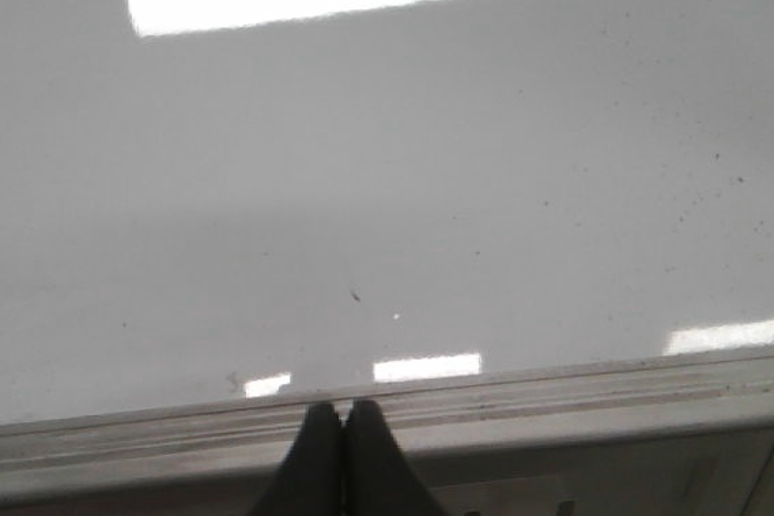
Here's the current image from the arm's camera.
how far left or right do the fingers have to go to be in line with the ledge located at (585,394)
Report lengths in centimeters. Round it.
Right by 6 cm

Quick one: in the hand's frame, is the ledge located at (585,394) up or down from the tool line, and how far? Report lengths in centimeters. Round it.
Down by 2 cm

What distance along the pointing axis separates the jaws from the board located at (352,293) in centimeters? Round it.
8 cm

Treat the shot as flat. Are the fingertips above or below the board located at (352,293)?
Below

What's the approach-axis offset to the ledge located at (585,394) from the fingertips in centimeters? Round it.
5 cm

